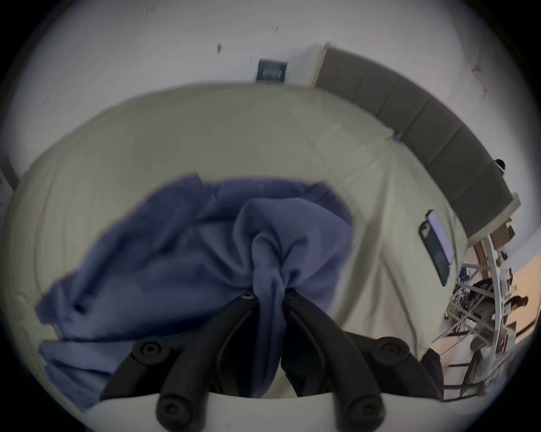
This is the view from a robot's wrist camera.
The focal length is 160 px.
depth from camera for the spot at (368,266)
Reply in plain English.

18.8 cm or so.

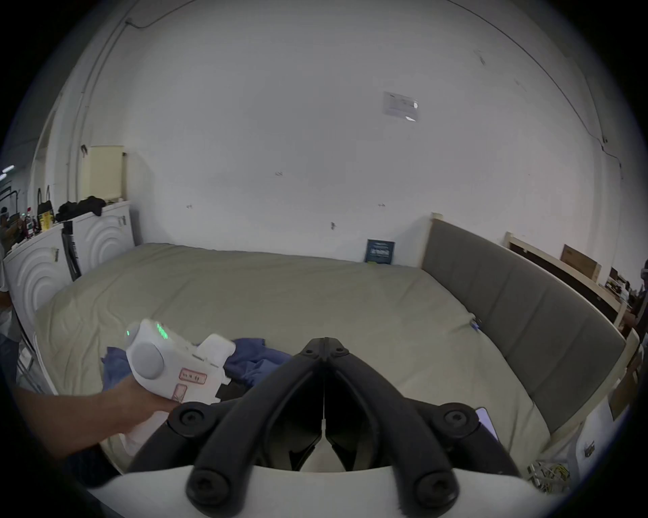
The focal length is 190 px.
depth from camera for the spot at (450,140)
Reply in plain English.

88.3 cm or so.

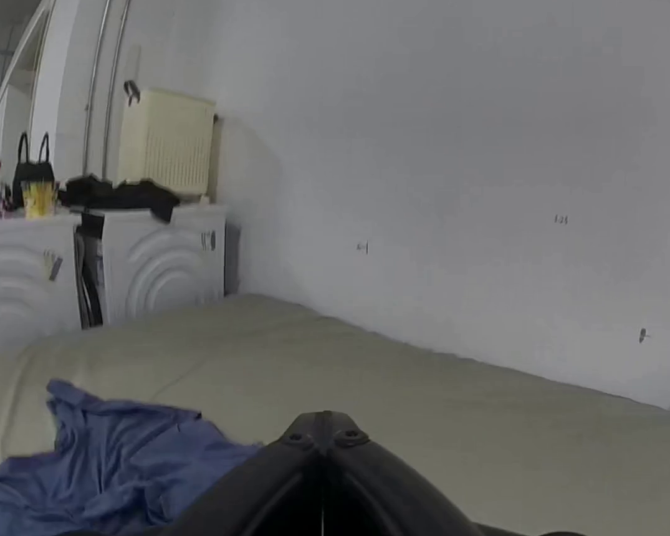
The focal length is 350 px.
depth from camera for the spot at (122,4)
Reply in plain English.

142.9 cm or so.

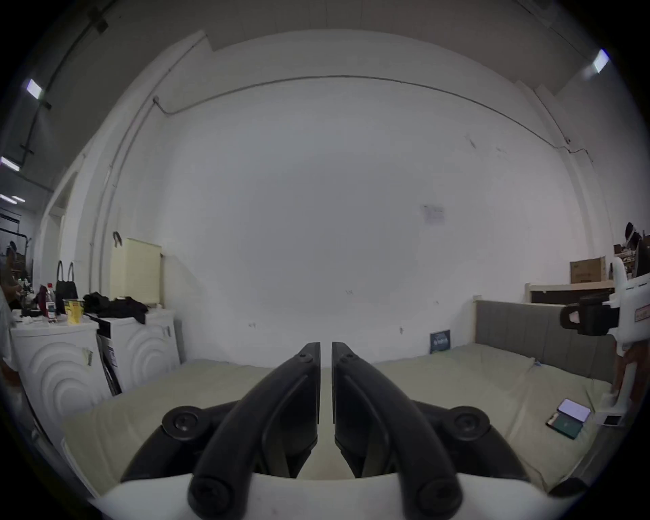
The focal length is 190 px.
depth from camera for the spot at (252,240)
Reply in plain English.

124.1 cm or so.

